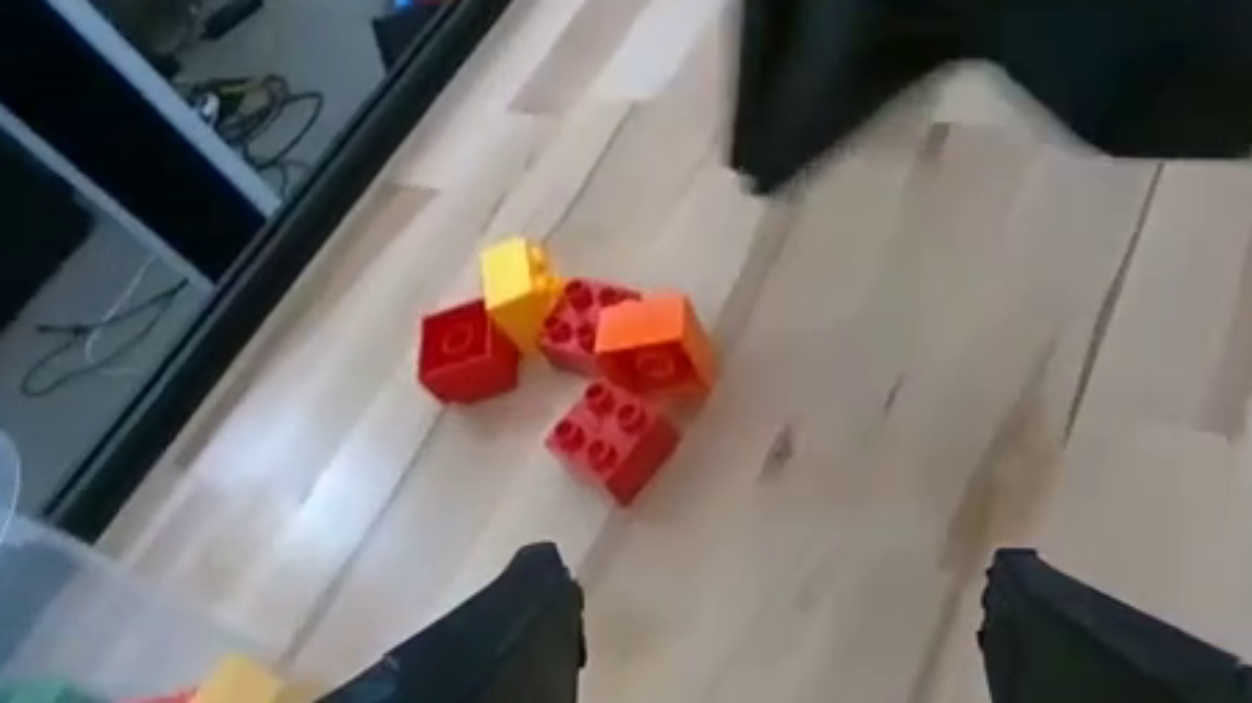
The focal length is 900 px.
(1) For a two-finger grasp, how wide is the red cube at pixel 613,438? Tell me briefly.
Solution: roughly 3.6 centimeters
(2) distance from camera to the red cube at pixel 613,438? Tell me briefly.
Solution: Roughly 30.1 centimeters.
